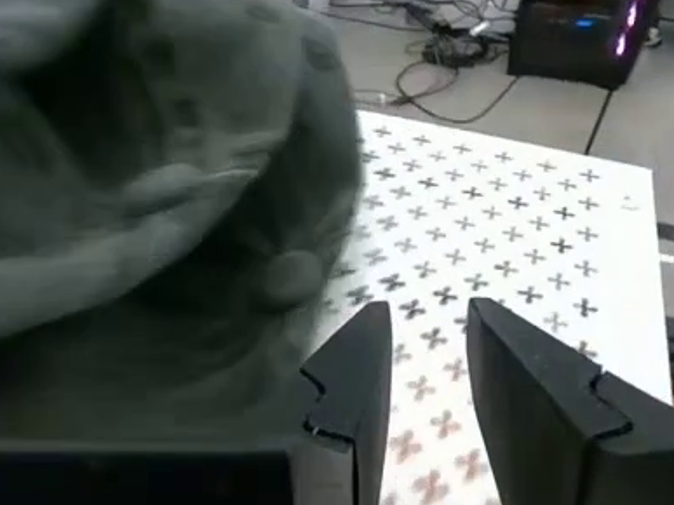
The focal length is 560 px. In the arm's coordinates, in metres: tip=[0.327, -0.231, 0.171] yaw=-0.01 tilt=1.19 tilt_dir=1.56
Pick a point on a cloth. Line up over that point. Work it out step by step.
Cloth: at (157, 131)
Where the gripper would land: (413, 427)
Error right in the picture: about -0.065 m
Error up in the picture: about 0.050 m
Picture right, in the arm's axes = (cos(yaw), sin(yaw)) = (cos(-0.01), sin(-0.01)) = (1.000, -0.010)
Picture up, in the arm's axes = (-sin(yaw), cos(yaw)) = (0.010, 1.000)
Move = error right * picture right + error up * picture up = -0.065 * (1.000, -0.010) + 0.050 * (0.010, 1.000) = (-0.065, 0.051) m
Goal = tip + move = (0.327, -0.231) + (-0.065, 0.051) = (0.262, -0.180) m
Length of the move = sqrt((-0.065)^2 + 0.051^2) = 0.083 m
Already lined up (within 0.02 m)? 0.083 >= 0.02, so no
